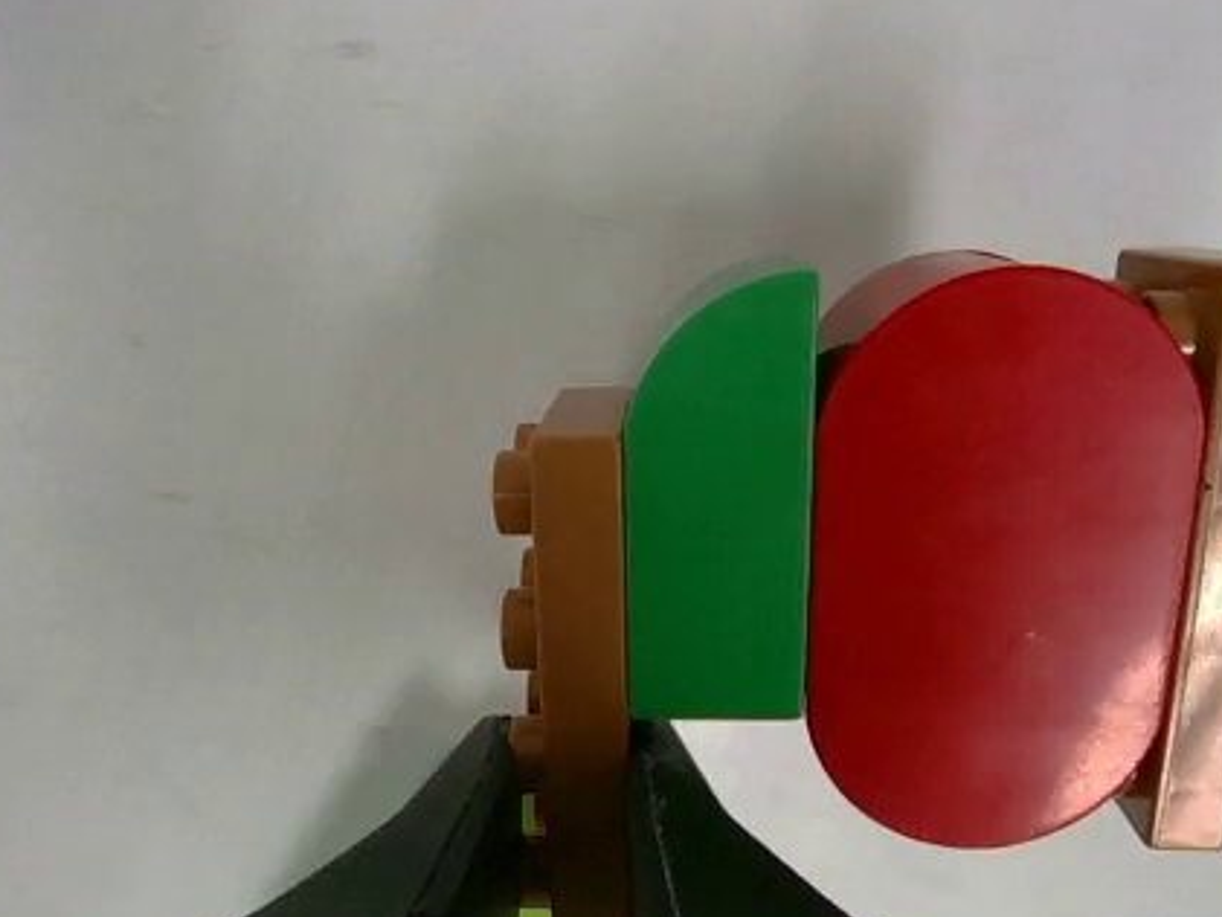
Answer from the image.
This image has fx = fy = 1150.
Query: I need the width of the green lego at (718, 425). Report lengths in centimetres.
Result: 2
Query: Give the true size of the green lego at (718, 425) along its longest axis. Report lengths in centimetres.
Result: 5
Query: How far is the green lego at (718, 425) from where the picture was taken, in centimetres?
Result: 11
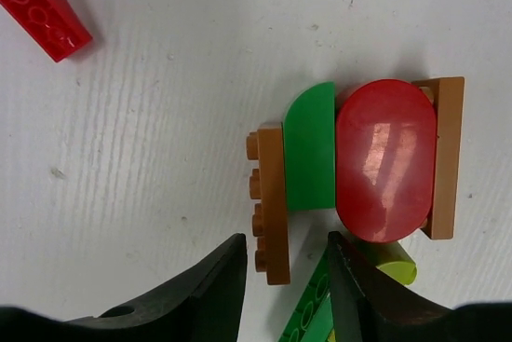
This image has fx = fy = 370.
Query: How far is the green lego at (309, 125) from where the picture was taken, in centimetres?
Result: 13
